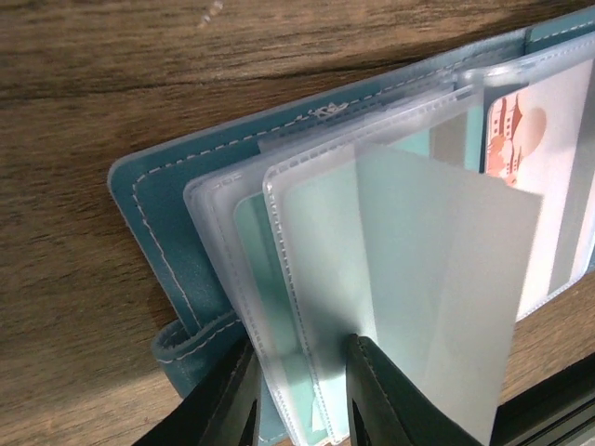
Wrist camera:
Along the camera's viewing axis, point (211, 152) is 7.1 centimetres out.
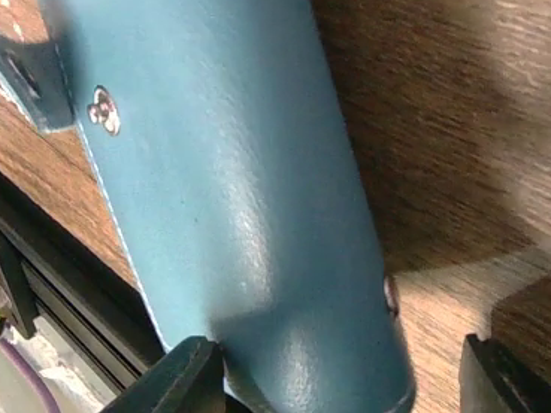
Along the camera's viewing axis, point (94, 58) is 9.7 centimetres out.
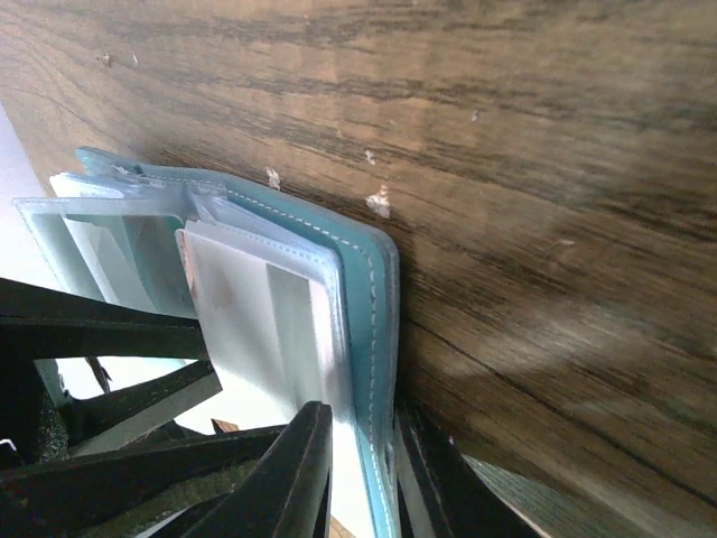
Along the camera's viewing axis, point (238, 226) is 10.3 centimetres out.
